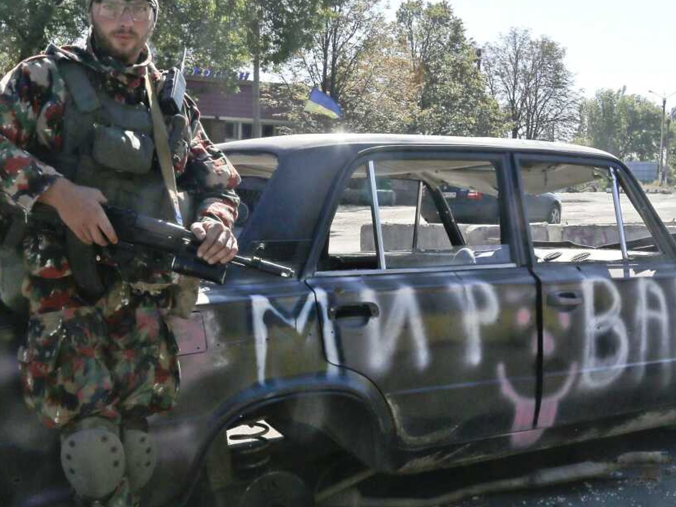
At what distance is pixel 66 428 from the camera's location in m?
2.59

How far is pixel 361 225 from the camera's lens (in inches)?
139

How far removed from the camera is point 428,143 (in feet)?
11.8

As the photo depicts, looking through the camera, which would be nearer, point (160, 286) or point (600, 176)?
point (160, 286)

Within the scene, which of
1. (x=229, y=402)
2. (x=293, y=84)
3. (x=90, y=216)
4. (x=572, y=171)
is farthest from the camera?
(x=293, y=84)

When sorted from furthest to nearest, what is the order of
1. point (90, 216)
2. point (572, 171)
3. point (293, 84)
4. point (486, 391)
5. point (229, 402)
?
1. point (293, 84)
2. point (572, 171)
3. point (486, 391)
4. point (229, 402)
5. point (90, 216)

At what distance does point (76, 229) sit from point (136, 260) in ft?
0.78

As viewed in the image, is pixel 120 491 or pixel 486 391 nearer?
pixel 120 491

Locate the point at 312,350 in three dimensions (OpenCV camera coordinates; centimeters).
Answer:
(-9, 33, 307)

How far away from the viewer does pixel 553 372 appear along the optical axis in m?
3.73

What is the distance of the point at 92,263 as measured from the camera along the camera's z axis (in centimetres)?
257

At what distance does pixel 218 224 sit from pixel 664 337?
2438 millimetres

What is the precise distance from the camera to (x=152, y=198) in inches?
109

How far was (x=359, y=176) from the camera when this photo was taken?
3.41m

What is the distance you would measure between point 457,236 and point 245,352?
196cm

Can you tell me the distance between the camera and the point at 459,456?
3577 mm

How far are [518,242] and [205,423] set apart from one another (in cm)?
159

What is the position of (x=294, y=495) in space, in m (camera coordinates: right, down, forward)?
(-0.16, 0.87, 3.28)

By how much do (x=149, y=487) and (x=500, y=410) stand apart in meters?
1.45

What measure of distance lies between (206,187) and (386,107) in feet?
136

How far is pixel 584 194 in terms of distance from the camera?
44.0 metres

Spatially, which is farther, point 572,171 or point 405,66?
point 405,66

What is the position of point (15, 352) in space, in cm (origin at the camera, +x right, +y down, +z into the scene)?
(-92, 28, 260)
